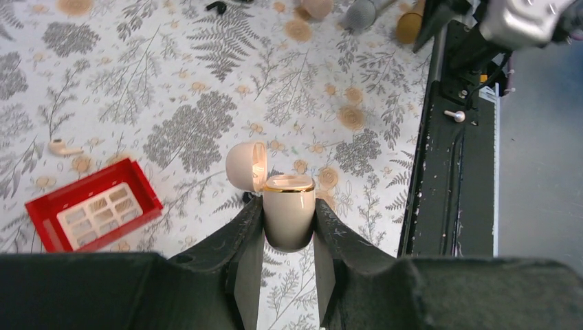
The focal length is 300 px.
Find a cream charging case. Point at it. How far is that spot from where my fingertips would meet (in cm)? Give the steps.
Where the fingertips would meet: pixel (288, 205), depth ≈ 14.9 cm
Cream charging case: pixel (288, 192), depth ≈ 11.7 cm
Ahead = object depth - fingertip depth = 11.7 - 14.9 = -3.2 cm
Right of the fingertips ≈ 0.0 cm
Down from the fingertips ≈ -0.9 cm
Straight-line distance = sqrt(ahead^2 + right^2 + down^2) = sqrt((-3.2)^2 + 0.0^2 + (-0.9)^2) = 3.3 cm
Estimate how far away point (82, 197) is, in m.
0.306
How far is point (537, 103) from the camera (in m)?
0.550
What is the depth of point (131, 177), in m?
0.322
